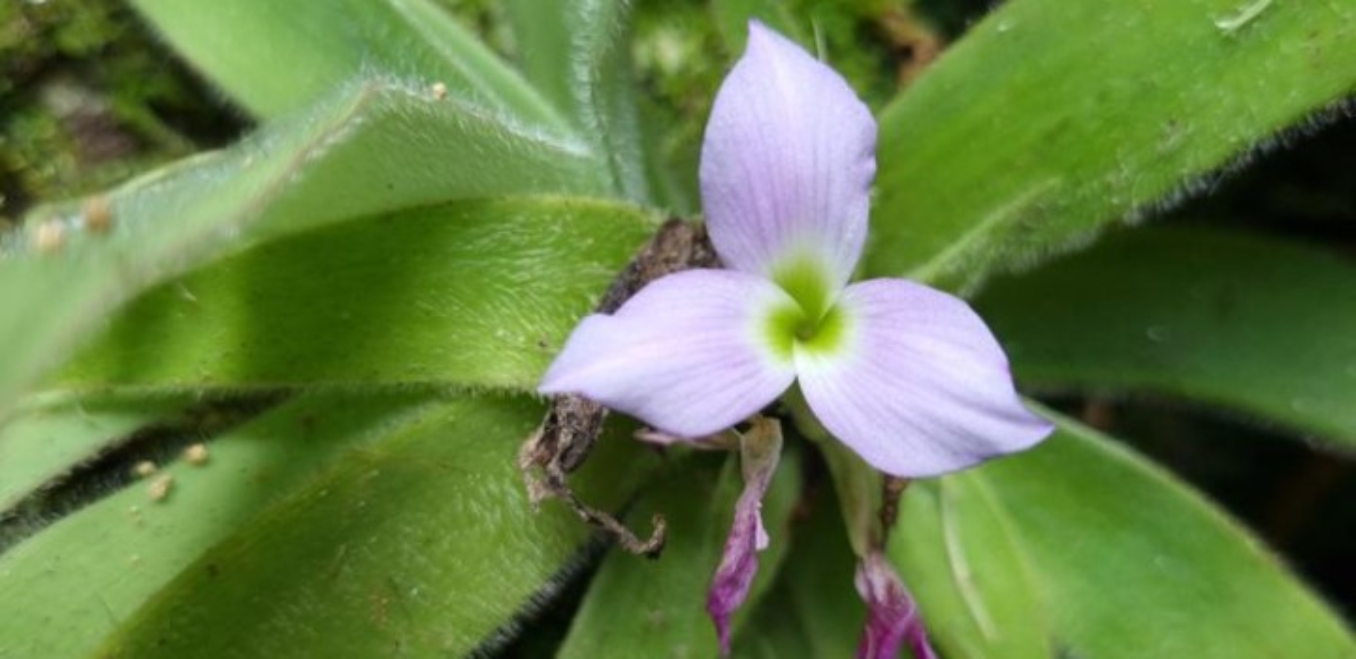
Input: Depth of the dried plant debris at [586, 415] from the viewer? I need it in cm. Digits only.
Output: 16.5
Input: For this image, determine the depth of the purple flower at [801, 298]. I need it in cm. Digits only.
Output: 15.9
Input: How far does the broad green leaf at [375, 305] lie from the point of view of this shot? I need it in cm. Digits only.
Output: 16.8
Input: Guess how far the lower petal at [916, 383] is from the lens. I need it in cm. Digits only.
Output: 14.9
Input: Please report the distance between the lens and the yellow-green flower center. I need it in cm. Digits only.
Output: 15.9
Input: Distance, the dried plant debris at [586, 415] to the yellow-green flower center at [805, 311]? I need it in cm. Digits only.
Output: 1.8
